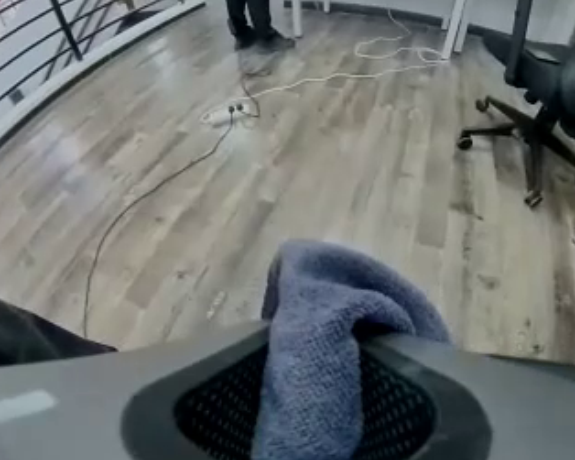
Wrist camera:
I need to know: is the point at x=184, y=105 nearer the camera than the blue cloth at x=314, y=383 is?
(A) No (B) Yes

A

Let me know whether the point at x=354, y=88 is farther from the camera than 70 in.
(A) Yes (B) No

B

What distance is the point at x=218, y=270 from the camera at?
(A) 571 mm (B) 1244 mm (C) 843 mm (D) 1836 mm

C

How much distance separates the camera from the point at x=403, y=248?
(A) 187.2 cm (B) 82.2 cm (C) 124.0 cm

B

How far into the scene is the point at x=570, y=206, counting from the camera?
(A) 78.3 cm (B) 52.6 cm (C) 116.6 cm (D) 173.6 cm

A

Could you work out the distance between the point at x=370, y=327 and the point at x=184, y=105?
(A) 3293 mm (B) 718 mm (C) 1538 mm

C

